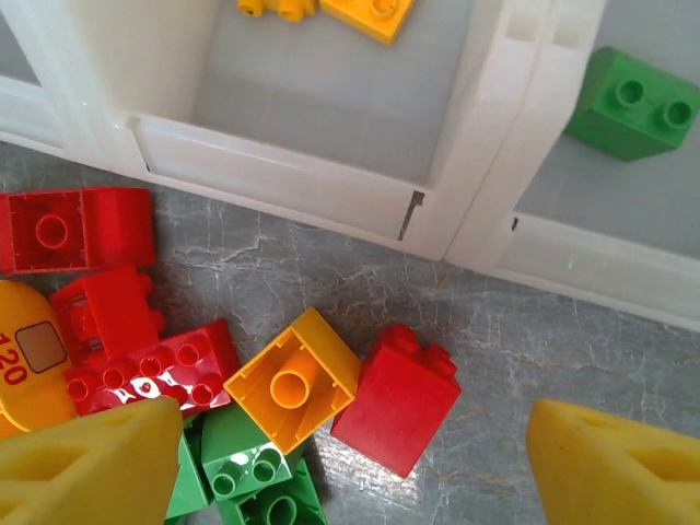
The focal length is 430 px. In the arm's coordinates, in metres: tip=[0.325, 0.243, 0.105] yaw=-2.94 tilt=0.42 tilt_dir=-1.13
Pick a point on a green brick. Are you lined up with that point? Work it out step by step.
Green brick: pixel (634, 101)
Where the gripper would land: (372, 354)
Error right in the image ≈ 0.084 m
Error up in the image ≈ 0.084 m
Image right, in the arm's axes = (cos(yaw), sin(yaw)) = (cos(-2.94), sin(-2.94)) = (-0.980, -0.200)
Image up, in the arm's axes = (-sin(yaw), cos(yaw)) = (0.200, -0.980)
Move = error right · image right + error up · image up = 0.084 · (-0.980, -0.200) + 0.084 · (0.200, -0.980) = (-0.066, -0.099) m
Target = tip + move = (0.325, 0.243) + (-0.066, -0.099) = (0.259, 0.144) m
Distance to move = √((-0.066)² + (-0.099)²) = 0.119 m
Lined up (within 0.02 m)? 0.119 ≥ 0.02, so no
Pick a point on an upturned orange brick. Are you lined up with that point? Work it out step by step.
Upturned orange brick: pixel (293, 377)
Where the gripper would land: (372, 354)
Error right in the image ≈ -0.027 m
Error up in the image ≈ -0.009 m
Image right, in the arm's axes = (cos(yaw), sin(yaw)) = (cos(-2.94), sin(-2.94)) = (-0.980, -0.200)
Image up, in the arm's axes = (-sin(yaw), cos(yaw)) = (0.200, -0.980)
Move = error right · image right + error up · image up = -0.027 · (-0.980, -0.200) + (-0.009) · (0.200, -0.980) = (0.025, 0.014) m
Target = tip + move = (0.325, 0.243) + (0.025, 0.014) = (0.350, 0.257) m
Distance to move = √(0.025² + 0.014²) = 0.029 m
Lined up (within 0.02 m)? 0.029 ≥ 0.02, so no
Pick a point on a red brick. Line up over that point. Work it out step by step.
Red brick: pixel (396, 399)
Where the gripper would land: (372, 354)
Error right in the image ≈ 0.009 m
Error up in the image ≈ -0.016 m
Image right, in the arm's axes = (cos(yaw), sin(yaw)) = (cos(-2.94), sin(-2.94)) = (-0.980, -0.200)
Image up, in the arm's axes = (-sin(yaw), cos(yaw)) = (0.200, -0.980)
Move = error right · image right + error up · image up = 0.009 · (-0.980, -0.200) + (-0.016) · (0.200, -0.980) = (-0.012, 0.014) m
Target = tip + move = (0.325, 0.243) + (-0.012, 0.014) = (0.313, 0.257) m
Distance to move = √((-0.012)² + 0.014²) = 0.018 m
Lined up to begin with (within 0.02 m)? 0.018 < 0.02, so yes
